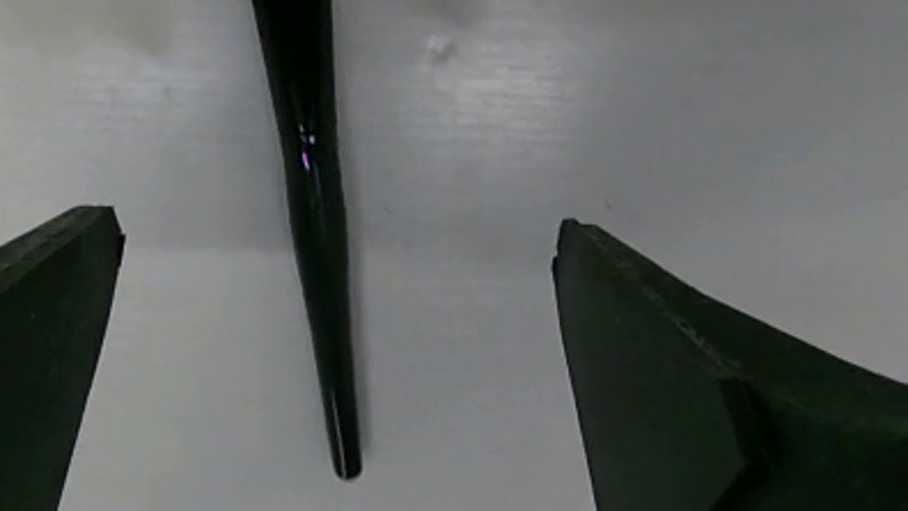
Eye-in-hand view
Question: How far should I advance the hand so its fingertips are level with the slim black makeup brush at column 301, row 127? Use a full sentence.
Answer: The approach depth from the fingertips to the slim black makeup brush at column 301, row 127 is about 3.4 centimetres.

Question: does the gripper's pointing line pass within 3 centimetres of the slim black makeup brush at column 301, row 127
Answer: Yes

